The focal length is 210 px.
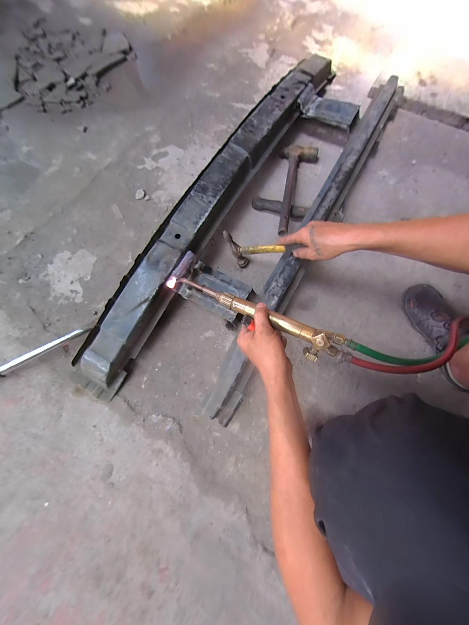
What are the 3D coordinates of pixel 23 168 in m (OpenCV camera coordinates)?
(-0.684, -0.466, 0.688)

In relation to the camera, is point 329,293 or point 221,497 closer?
point 221,497

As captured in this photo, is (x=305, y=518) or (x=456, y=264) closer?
(x=305, y=518)

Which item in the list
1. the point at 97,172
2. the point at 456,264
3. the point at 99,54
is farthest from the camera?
the point at 99,54

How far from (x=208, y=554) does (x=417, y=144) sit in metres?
1.25

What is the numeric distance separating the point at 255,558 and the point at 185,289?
553mm

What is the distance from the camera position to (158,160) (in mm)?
686

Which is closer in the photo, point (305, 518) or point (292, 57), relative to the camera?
point (305, 518)

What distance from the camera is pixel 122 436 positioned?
461 mm

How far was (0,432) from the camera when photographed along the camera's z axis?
0.43 m

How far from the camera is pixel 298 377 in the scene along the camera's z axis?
0.51 meters

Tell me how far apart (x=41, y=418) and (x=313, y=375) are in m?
0.61

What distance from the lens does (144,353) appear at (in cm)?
52.2

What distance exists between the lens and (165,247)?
49.0 cm

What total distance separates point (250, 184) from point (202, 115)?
1.158ft

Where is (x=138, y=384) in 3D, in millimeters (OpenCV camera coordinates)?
(-230, 172, 507)

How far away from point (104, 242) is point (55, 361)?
34.5 centimetres

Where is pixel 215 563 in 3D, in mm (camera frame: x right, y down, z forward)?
(-34, 457, 386)

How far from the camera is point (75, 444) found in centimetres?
44.7

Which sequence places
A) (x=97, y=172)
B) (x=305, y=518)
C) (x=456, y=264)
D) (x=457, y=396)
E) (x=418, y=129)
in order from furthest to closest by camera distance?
(x=418, y=129)
(x=97, y=172)
(x=457, y=396)
(x=456, y=264)
(x=305, y=518)

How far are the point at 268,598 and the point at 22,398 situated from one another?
62.5 cm

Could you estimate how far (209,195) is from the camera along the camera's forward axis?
0.52 metres

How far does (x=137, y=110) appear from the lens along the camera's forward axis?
742 mm
